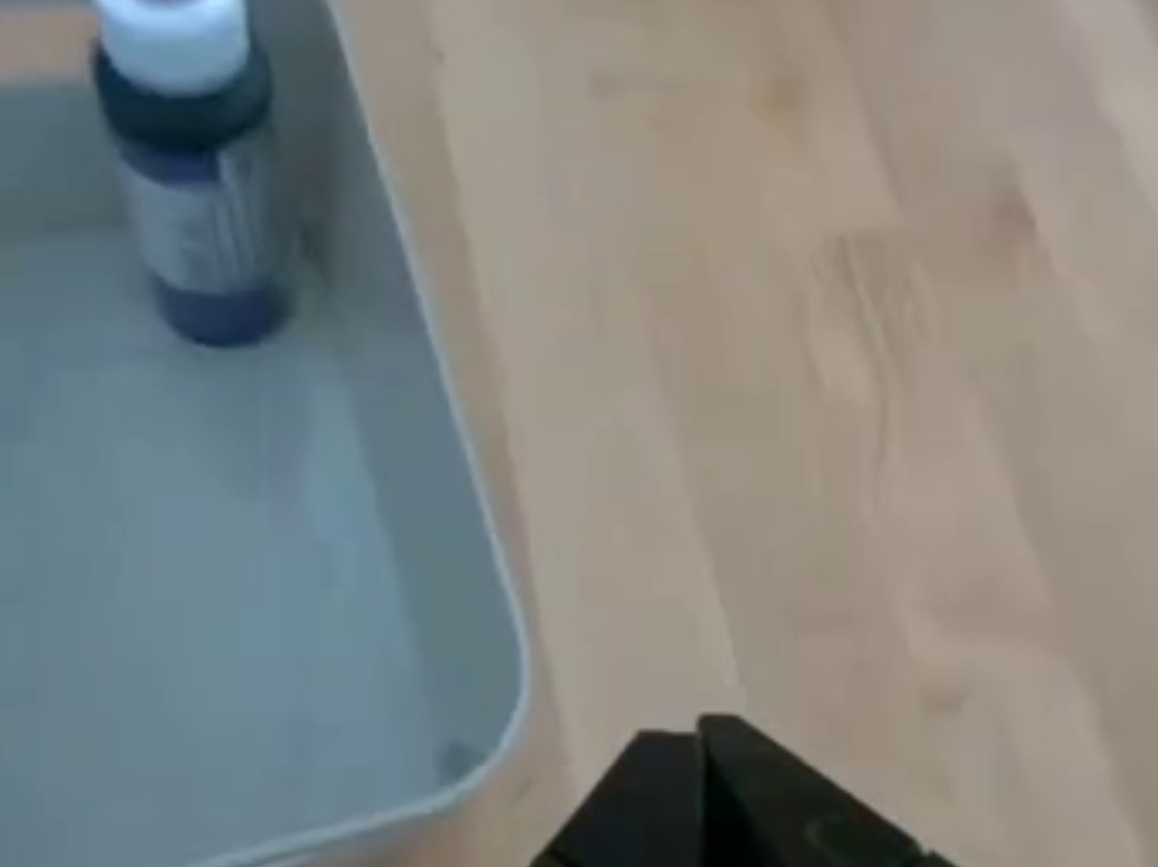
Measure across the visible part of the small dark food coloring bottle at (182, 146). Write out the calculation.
True size ≈ 3.2 cm
Opposite edges: (122, 162), (272, 124)
Apparent size = √((272 − 122)² + (162 − 124)²) = 155 px
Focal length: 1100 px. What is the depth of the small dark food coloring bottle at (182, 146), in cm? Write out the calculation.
Distance from the camera = focal length × true size / apparent size = 1100 × 3.2 / 155 = 22.7 cm
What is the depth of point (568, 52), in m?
0.351
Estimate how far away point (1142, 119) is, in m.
0.390
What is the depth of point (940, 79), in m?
0.378
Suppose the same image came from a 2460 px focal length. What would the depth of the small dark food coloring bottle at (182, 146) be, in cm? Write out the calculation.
Distance from the camera = focal length × true size / apparent size = 2460 × 3.2 / 155 = 50.8 cm
